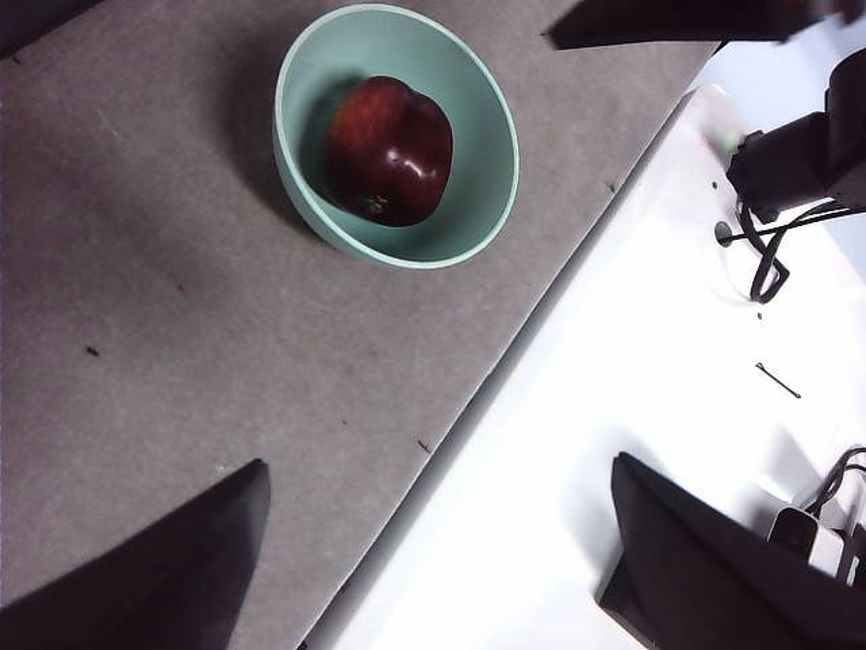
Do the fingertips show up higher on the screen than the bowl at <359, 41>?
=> no
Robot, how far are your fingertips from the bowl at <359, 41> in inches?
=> 9.4
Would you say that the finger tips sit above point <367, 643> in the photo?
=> yes
